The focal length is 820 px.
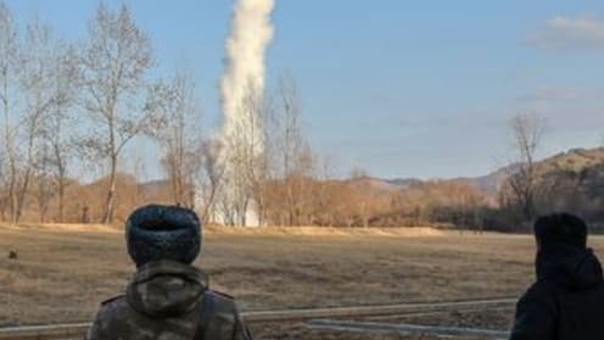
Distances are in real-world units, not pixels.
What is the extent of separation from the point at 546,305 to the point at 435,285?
18224mm

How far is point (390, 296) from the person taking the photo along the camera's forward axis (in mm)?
19381

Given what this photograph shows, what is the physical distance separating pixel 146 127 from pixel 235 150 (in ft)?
46.6

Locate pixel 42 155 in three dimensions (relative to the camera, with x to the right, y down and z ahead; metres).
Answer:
(-14.60, -0.83, 45.06)

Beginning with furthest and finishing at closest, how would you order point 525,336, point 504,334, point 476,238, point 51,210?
point 51,210 → point 476,238 → point 504,334 → point 525,336

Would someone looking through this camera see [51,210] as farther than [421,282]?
Yes

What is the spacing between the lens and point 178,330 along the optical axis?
3087 millimetres

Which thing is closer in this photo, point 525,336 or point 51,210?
point 525,336

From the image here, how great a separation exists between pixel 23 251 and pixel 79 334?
48.3 feet

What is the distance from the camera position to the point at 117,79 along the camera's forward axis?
45.2m

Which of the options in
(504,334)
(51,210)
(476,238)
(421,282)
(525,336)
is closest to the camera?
(525,336)

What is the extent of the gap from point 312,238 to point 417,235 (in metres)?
11.2

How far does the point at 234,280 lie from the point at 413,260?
8.77 meters

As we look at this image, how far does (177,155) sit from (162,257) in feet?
172

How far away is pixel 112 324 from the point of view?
10.3ft

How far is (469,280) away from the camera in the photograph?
74.8 ft

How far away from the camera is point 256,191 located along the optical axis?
203 ft

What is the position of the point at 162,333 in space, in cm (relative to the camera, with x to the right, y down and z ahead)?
(-54, 63, 308)

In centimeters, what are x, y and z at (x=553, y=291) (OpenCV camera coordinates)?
(112, 56, 377)

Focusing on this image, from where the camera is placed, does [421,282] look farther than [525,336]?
Yes

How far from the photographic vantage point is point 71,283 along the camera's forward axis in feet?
68.0

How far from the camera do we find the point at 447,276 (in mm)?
23985

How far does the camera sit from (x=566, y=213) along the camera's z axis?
397 cm
